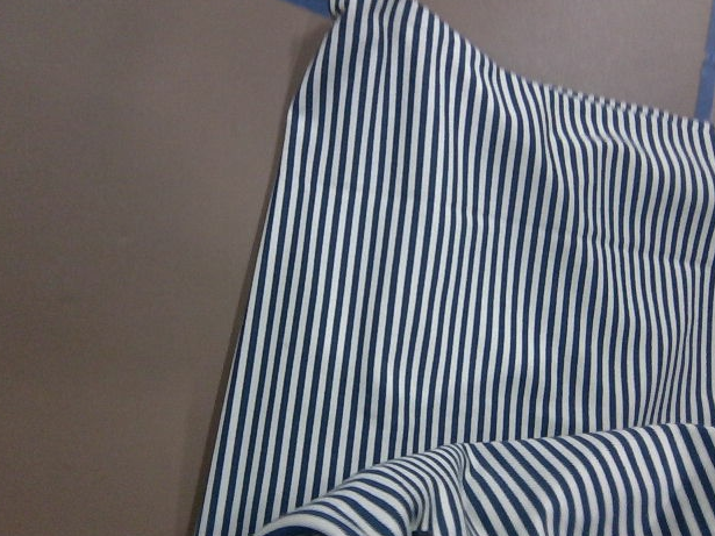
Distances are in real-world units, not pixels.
direct distance the spot at (280,197)–the spot at (451,222): 83 millimetres.
estimated 3D distance, the spot at (533,118) to the spot at (347,119): 94 millimetres.
the spot at (471,173) vs the spot at (591,469) depth delta: 44 millimetres.
distance camera to the spot at (280,197): 249 millimetres.
